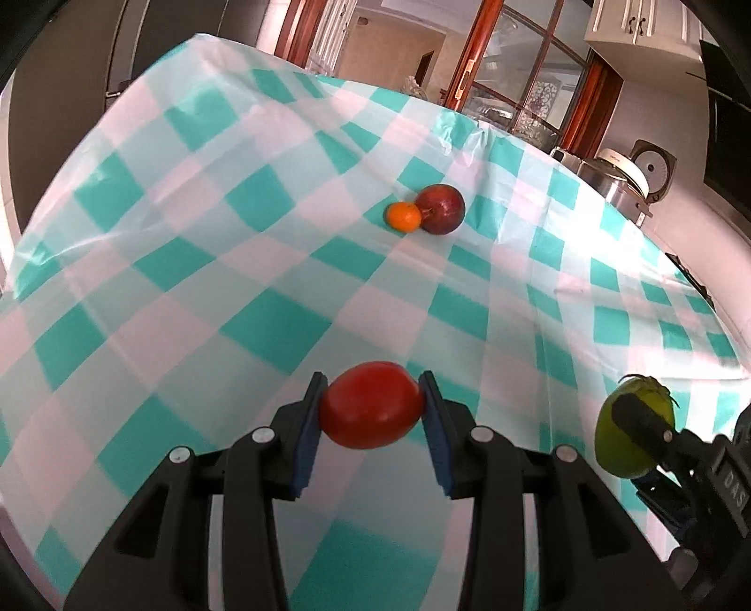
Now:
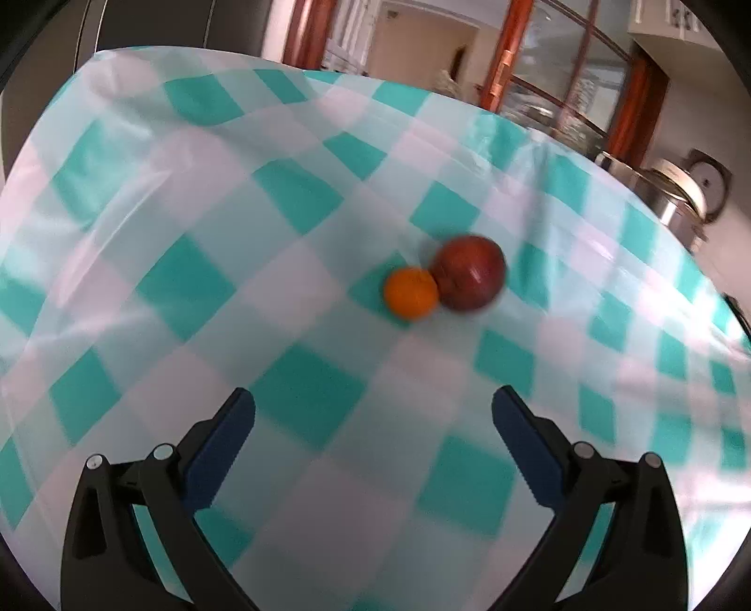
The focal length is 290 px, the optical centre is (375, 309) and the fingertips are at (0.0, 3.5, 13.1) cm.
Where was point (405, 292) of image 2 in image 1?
[400, 215]
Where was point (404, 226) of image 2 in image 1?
[394, 182]
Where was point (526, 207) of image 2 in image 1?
[477, 172]
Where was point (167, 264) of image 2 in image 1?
[251, 182]
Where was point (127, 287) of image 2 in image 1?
[220, 194]
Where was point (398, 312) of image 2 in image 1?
[396, 228]
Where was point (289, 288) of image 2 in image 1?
[326, 209]
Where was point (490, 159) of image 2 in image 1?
[451, 141]
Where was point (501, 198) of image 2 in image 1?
[459, 167]
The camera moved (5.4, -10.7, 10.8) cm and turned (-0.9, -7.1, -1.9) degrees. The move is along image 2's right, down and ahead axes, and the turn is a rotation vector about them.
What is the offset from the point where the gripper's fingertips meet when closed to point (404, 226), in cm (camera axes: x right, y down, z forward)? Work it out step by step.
Match in image 1: (394, 182)
Lens distortion: too large to triangulate
Depth: about 28.6 cm
Right of the camera: about 3.0 cm
Down from the camera: about -8.5 cm
Offset = (right, down, depth) - fingertips = (3.0, -8.5, 28.6) - (0.0, 3.5, 13.1) = (3.0, -12.0, 15.5) cm
Is that point where the fingertips would close? no
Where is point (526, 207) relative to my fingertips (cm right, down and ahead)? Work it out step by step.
Match in image 1: (477, 172)
Lens distortion: too large to triangulate
Depth: about 26.2 cm
Right of the camera: about 16.0 cm
Down from the camera: about -10.7 cm
Offset = (right, down, depth) - fingertips = (16.0, -10.7, 26.2) - (0.0, 3.5, 13.1) = (16.0, -14.2, 13.1) cm
Is that point where the fingertips would close? no
